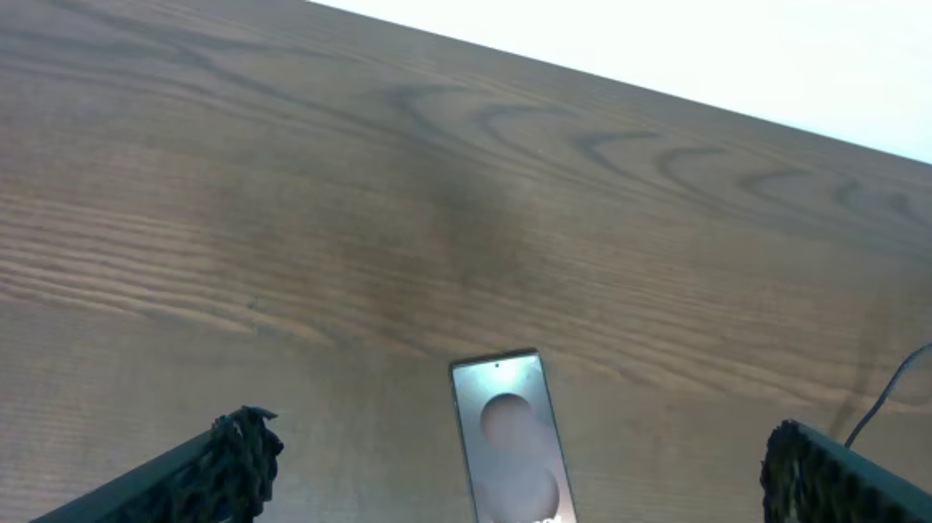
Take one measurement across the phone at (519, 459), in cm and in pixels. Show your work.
Actual size ≈ 7.6 cm
Edge pixels: (468, 469), (561, 452)
Apparent size = √((561 − 468)² + (469 − 452)²) = 95 px
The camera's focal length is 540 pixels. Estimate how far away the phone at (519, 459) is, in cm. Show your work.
Distance = focal length × actual size ÷ apparent size = 540 × 7.6 ÷ 95 = 43.2 cm
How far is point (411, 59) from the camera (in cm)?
54.9
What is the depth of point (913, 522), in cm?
6.5
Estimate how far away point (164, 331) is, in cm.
38.8
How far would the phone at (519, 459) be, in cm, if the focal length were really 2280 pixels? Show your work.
Distance = focal length × actual size ÷ apparent size = 2280 × 7.6 ÷ 95 = 182.4 cm
